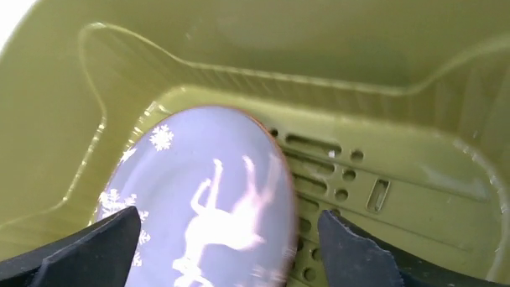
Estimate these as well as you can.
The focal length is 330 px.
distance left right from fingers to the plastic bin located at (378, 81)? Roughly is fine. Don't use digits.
Right: nine centimetres
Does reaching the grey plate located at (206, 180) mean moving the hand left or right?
Left
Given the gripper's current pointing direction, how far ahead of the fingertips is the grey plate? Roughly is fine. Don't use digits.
Nine centimetres
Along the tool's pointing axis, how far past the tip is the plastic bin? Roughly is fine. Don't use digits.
Nine centimetres
